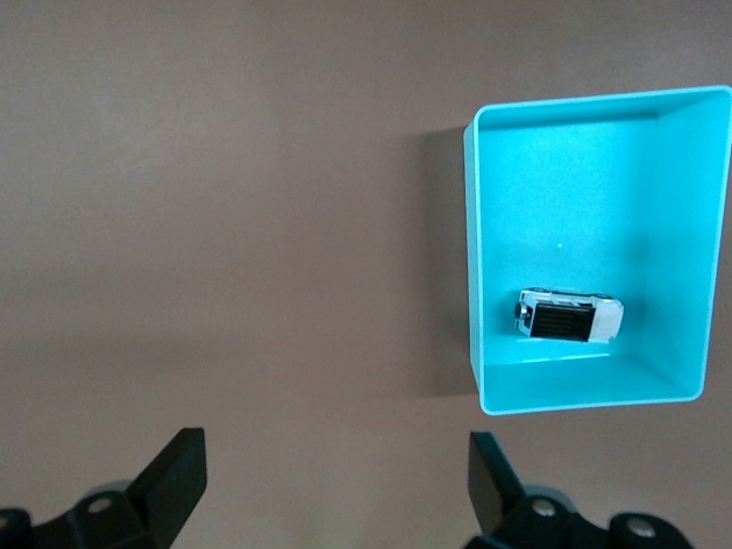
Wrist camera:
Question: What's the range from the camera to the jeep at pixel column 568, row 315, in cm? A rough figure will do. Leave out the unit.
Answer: 50

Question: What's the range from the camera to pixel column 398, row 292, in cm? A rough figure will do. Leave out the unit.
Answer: 55

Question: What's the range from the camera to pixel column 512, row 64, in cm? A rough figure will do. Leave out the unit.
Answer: 49

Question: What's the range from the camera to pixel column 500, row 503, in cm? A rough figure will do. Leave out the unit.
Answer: 11

